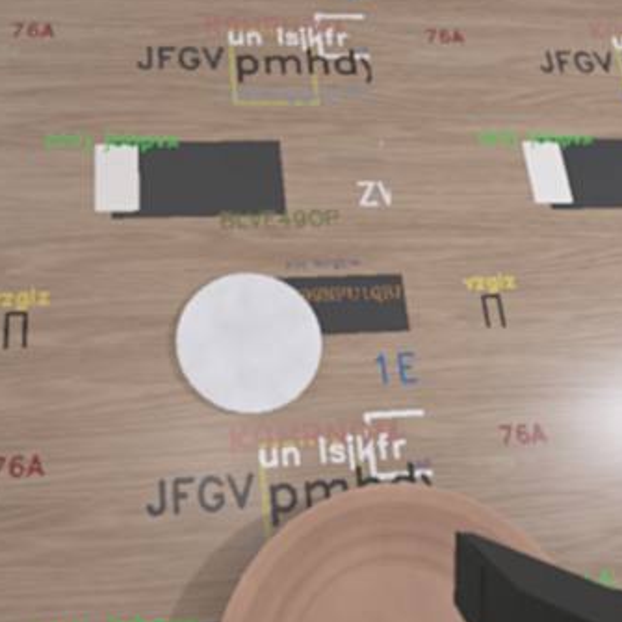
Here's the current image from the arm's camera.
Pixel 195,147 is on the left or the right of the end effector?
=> Left, I think.
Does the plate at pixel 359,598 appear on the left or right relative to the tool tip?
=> Easy: right.
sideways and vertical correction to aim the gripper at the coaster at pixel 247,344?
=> Needs 0.3 centimetres to the right and 1.4 centimetres up to point at the coaster at pixel 247,344.
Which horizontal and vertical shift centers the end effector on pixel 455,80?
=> Just 16.0 centimetres to the right and 20.2 centimetres up.
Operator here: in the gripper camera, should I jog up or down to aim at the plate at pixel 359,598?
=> Needs to go down.
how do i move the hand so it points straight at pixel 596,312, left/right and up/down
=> Just 24.2 centimetres to the right and 3.1 centimetres up.
